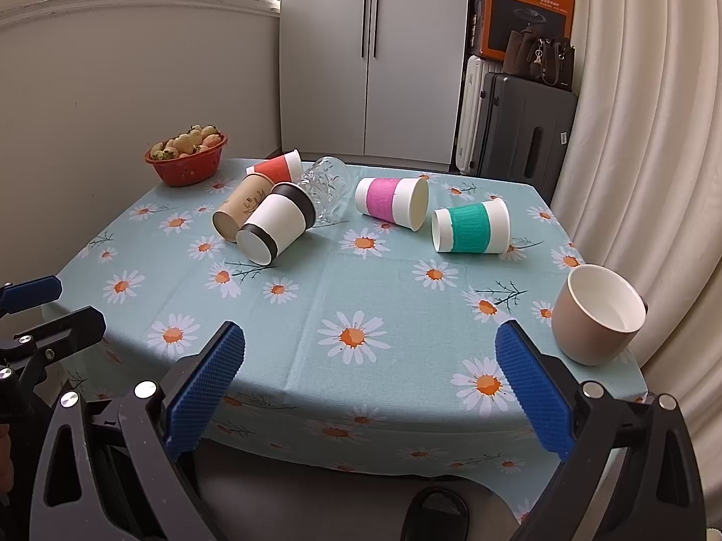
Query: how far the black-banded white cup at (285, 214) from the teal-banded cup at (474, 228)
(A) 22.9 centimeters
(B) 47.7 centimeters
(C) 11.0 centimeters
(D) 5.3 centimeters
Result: (A) 22.9 centimeters
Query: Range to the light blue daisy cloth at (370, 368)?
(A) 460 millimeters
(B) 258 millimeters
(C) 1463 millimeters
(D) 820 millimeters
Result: (B) 258 millimeters
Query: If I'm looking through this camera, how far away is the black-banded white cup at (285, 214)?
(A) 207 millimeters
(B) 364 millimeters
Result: (B) 364 millimeters
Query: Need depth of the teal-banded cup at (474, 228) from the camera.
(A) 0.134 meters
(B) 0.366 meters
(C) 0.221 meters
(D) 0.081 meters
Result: (B) 0.366 meters
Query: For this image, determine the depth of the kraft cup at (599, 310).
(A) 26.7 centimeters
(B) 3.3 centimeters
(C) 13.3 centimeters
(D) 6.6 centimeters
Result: (A) 26.7 centimeters
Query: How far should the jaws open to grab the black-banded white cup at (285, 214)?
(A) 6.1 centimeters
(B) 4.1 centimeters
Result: (A) 6.1 centimeters
